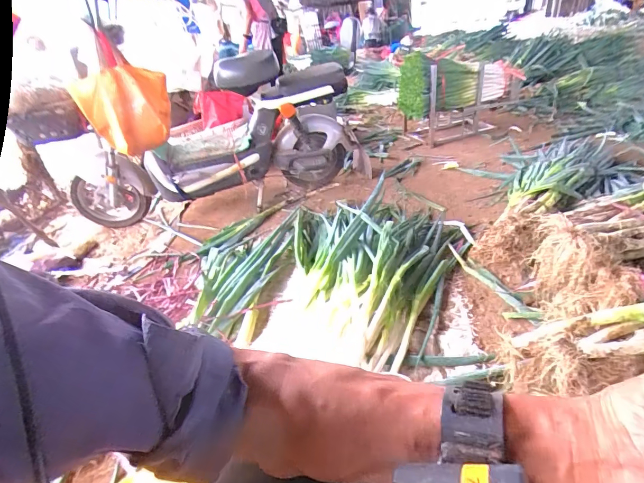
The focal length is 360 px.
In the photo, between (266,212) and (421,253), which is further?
(266,212)

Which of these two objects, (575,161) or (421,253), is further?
(575,161)

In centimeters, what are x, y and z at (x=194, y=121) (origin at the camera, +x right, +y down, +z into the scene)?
(-91.0, -86.1, 259.0)

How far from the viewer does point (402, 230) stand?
1322mm

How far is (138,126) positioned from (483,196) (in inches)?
61.86

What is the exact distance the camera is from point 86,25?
1350 millimetres

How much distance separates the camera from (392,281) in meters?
0.994

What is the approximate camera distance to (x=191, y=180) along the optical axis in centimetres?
179.2

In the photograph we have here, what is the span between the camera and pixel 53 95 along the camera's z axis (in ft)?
4.589

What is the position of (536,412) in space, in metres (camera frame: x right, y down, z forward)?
(0.129, 0.103, 0.218)

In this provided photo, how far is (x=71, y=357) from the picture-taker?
211 mm

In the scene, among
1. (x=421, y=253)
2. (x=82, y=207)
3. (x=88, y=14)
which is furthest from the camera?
(x=82, y=207)

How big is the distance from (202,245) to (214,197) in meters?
0.491

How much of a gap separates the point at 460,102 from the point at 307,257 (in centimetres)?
171.6

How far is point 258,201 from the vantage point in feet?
6.263

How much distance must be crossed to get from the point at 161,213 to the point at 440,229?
1.517 metres

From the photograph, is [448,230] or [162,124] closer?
[448,230]

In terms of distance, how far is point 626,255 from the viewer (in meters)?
0.820

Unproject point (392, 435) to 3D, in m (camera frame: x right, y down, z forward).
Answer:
(0.047, 0.130, 0.242)

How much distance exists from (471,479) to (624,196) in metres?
1.150

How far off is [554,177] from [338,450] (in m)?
1.445

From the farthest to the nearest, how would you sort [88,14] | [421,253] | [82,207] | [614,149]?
[82,207] > [614,149] > [88,14] > [421,253]

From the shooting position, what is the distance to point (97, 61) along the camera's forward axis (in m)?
1.399
